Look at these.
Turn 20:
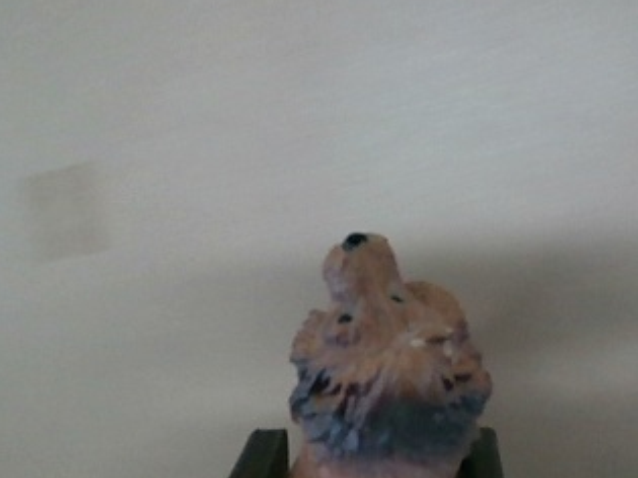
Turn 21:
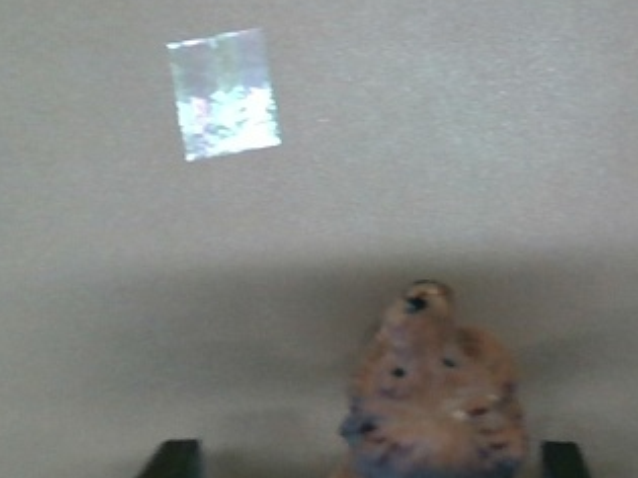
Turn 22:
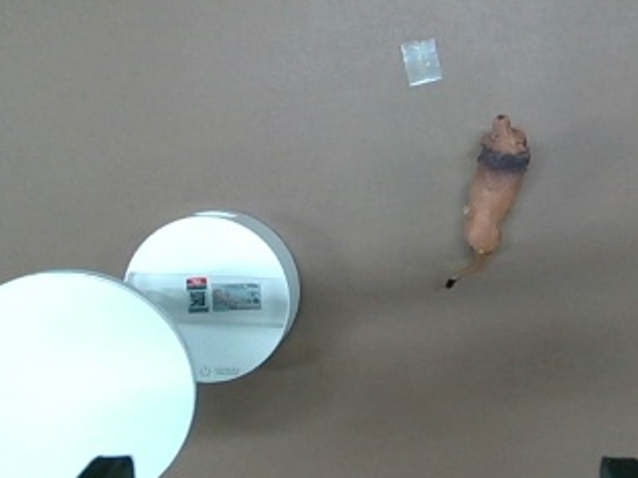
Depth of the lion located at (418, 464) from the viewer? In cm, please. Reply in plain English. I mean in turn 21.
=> The picture puts the lion located at (418, 464) at a depth of 13.6 centimeters.
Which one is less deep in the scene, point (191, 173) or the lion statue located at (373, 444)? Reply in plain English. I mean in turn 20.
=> From the camera's viewpoint, the closer of point (191, 173) and the lion statue located at (373, 444) is the lion statue located at (373, 444).
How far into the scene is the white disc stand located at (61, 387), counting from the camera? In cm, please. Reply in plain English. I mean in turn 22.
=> In camera coordinates, the white disc stand located at (61, 387) has a depth of 38.6 centimeters.
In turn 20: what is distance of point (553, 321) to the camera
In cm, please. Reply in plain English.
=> Measured from the camera, point (553, 321) is 23.6 centimeters away.
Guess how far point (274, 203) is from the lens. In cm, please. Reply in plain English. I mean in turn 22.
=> In camera coordinates, point (274, 203) has a depth of 57.7 centimeters.
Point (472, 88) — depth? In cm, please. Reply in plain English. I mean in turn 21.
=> Point (472, 88) is at a depth of 18.5 centimeters.
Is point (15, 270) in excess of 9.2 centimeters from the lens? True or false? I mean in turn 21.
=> True.
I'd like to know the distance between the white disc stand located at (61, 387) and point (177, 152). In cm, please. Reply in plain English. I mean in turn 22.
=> Measured in 3D, the distance from the white disc stand located at (61, 387) to point (177, 152) is 23.6 centimeters.
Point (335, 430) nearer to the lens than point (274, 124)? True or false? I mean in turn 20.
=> True.
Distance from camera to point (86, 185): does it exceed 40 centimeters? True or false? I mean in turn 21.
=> False.
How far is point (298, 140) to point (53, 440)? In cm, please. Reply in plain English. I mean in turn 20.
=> Point (53, 440) lies at a distance from point (298, 140) of about 12.8 centimeters.
